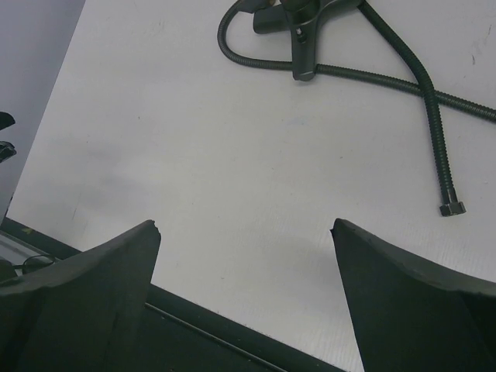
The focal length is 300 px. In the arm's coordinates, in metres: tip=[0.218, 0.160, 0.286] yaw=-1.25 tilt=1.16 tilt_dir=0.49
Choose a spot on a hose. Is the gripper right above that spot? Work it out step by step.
Hose: at (452, 207)
Spot straight below the gripper: (326, 250)
Error right in the image ≈ 0.144 m
Error up in the image ≈ 0.043 m
Image right, in the arm's axes = (cos(yaw), sin(yaw)) = (cos(-1.25), sin(-1.25)) = (0.315, -0.949)
Image up, in the arm's axes = (-sin(yaw), cos(yaw)) = (0.949, 0.315)
Move = error right * image right + error up * image up = 0.144 * (0.315, -0.949) + 0.043 * (0.949, 0.315) = (0.086, -0.123) m
Goal = tip + move = (0.218, 0.160) + (0.086, -0.123) = (0.304, 0.037) m
Distance to move = sqrt(0.086^2 + (-0.123)^2) = 0.150 m
Lined up (within 0.02 m)? 0.150 >= 0.02, so no
